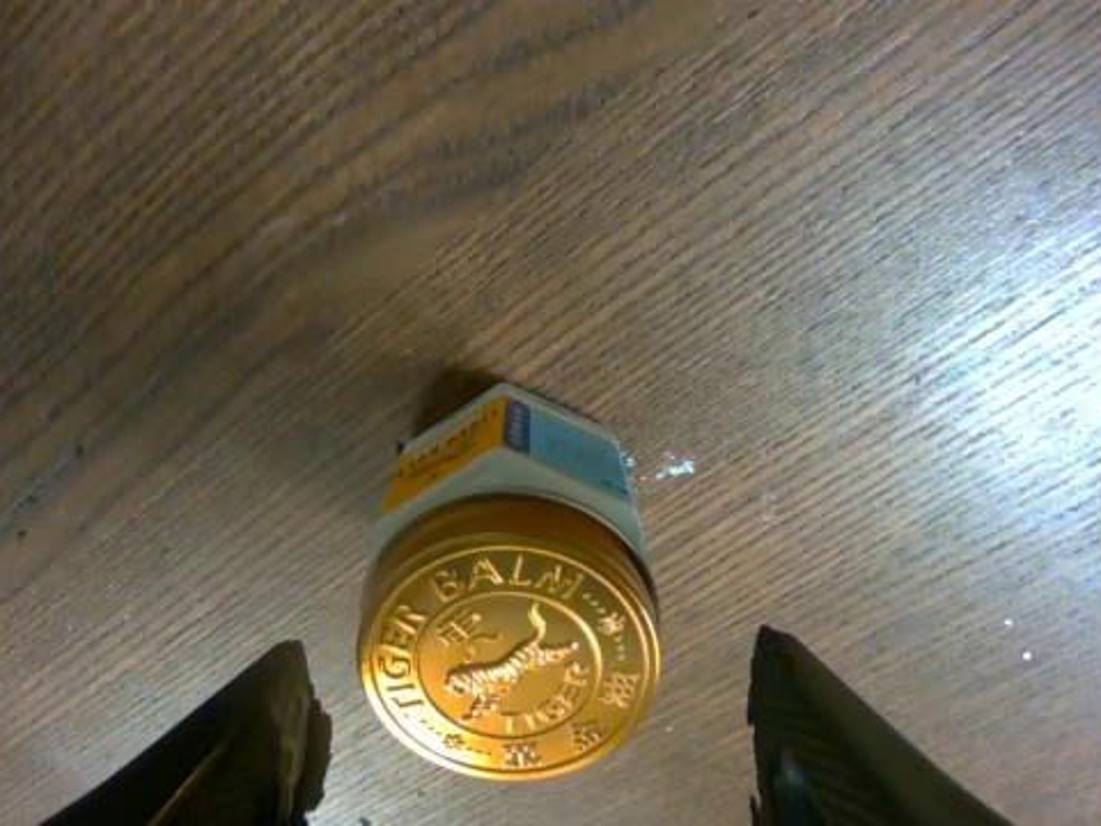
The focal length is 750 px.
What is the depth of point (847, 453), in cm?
13.8
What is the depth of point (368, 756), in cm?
16.8
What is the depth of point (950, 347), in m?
0.130
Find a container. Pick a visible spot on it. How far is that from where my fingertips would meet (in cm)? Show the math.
Where the fingertips would meet: pixel (501, 683), depth ≈ 9.5 cm
Container: pixel (512, 657), depth ≈ 9.2 cm
Forward = object depth − fingertip depth = 9.2 − 9.5 = -0.3 cm
Right of the fingertips ≈ 0.1 cm
Down from the fingertips ≈ -0.4 cm
Straight-line distance = √(forward² + right² + down²) = √((-0.3)² + 0.1² + (-0.4)²) = 0.5 cm
